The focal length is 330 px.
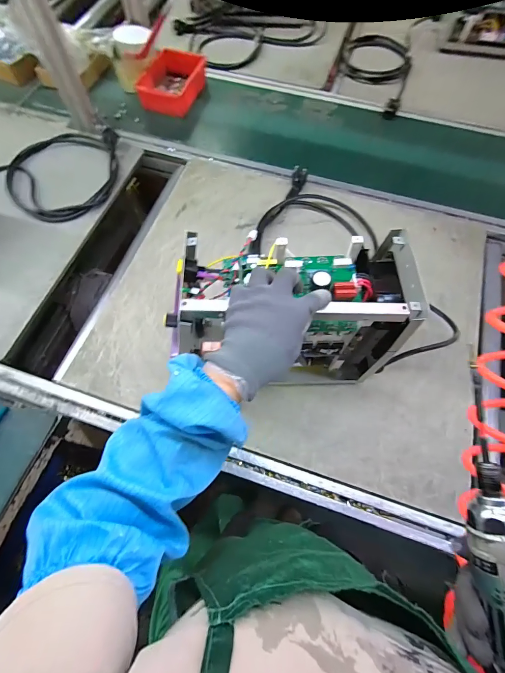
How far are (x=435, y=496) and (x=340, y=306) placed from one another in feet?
1.166

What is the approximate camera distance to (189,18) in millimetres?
1048

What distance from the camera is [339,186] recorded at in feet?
2.532

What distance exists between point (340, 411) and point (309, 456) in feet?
0.312

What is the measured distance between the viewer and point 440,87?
3.098 feet

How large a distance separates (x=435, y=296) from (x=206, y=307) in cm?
51.7

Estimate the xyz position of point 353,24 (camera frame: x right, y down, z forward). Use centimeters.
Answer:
(33.6, -103.7, 109.2)

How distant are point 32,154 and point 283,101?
67.2 centimetres

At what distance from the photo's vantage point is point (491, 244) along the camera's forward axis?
2.390ft

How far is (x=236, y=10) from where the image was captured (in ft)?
3.472

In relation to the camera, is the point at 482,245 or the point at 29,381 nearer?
the point at 29,381

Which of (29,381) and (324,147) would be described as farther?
(324,147)

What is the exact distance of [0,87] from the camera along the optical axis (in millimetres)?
1110

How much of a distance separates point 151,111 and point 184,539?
1.016 meters

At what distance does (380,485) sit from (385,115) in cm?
92.0

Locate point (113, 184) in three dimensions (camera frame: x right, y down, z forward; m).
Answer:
(-0.327, -0.358, 0.770)

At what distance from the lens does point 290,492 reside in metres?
0.512

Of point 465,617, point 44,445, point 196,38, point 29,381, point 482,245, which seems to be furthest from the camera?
point 196,38

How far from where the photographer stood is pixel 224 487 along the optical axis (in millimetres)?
698

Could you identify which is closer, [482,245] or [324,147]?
[482,245]

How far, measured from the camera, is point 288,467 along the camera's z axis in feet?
1.742

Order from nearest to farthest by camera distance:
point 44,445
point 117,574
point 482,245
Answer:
1. point 117,574
2. point 44,445
3. point 482,245

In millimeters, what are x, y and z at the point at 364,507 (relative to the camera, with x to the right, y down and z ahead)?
(175, 267, 511)
